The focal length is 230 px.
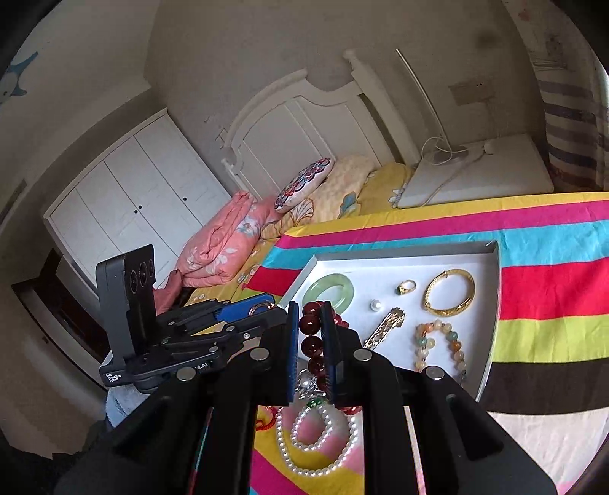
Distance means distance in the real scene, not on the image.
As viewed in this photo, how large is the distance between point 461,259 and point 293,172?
4.546 feet

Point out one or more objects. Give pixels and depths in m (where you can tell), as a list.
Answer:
- white wardrobe (141, 202): 1.821 m
- red bead bracelet (310, 345)
- folded pink quilt (217, 244): 1.157 m

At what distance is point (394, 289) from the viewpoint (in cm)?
27.4

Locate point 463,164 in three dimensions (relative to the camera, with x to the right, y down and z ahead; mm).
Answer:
(535, -296, 627)

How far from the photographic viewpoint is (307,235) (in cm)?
56.5

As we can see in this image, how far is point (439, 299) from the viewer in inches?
8.72

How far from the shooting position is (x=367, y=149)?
1.035m

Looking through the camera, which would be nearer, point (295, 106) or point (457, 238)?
point (457, 238)

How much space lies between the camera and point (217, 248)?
1.150 m

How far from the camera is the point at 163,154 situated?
1.915m

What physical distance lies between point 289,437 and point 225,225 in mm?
1159

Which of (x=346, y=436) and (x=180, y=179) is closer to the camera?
(x=346, y=436)

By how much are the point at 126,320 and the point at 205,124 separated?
6.858 feet

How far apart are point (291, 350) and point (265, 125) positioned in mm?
1483

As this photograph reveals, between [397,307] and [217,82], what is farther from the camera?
[217,82]

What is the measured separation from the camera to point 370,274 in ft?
1.057

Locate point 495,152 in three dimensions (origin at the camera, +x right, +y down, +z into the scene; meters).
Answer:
(0.644, -0.337, 0.548)

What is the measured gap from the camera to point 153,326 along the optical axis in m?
0.175
